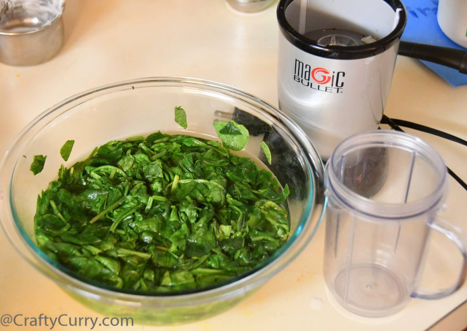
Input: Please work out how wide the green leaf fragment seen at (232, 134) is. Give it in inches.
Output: About 0.9 in.
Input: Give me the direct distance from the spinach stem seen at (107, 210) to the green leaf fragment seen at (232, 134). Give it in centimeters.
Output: About 12.9 cm.
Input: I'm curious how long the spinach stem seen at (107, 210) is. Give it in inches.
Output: About 1.3 in.
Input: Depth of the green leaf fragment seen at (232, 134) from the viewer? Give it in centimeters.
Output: About 67.0 cm.
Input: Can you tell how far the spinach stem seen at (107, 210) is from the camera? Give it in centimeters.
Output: About 60.5 cm.
